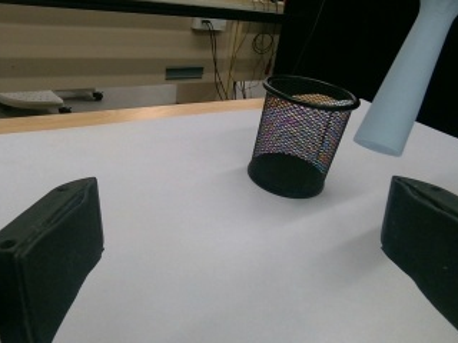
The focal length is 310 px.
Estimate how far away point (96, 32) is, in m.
1.272
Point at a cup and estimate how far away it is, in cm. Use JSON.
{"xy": [309, 106], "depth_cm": 25.5}
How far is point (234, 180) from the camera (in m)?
0.320
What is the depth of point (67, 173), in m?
0.296
